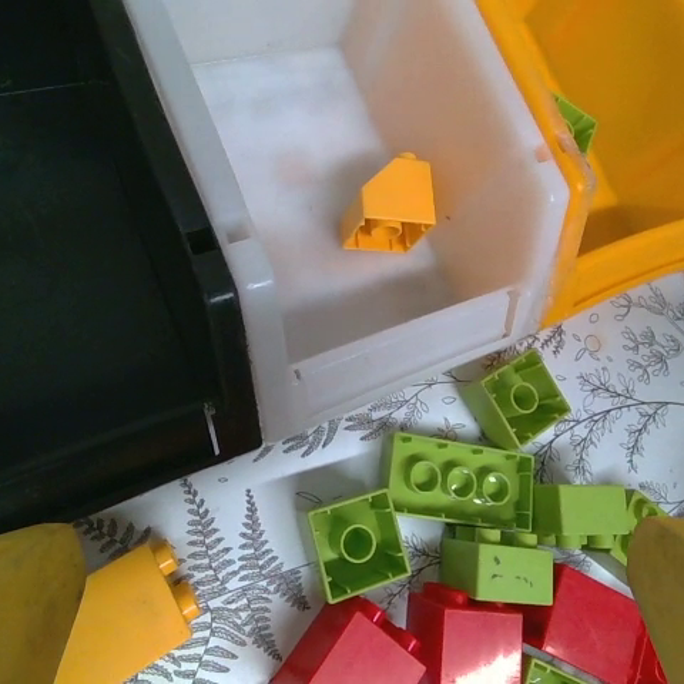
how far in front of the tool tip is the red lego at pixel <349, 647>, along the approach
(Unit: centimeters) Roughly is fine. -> Roughly 5 centimeters.
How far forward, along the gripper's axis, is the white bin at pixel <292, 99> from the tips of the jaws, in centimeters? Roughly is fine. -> Estimated 21 centimeters.
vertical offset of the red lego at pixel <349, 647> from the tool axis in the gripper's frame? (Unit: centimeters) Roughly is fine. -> In gripper coordinates, the vertical correction needed to align with the red lego at pixel <349, 647> is 9 centimeters down.
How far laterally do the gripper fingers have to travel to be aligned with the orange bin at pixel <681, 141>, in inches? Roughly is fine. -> 6 inches right to line up with the orange bin at pixel <681, 141>.
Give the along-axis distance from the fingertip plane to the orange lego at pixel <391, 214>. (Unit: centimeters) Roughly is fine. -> Looks like 15 centimeters.
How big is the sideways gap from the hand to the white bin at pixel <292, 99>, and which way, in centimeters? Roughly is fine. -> Approximately 3 centimeters left.
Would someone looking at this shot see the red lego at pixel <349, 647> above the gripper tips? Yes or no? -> No.
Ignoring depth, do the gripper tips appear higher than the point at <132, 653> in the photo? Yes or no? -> Yes.
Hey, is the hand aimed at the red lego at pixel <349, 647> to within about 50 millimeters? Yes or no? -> no
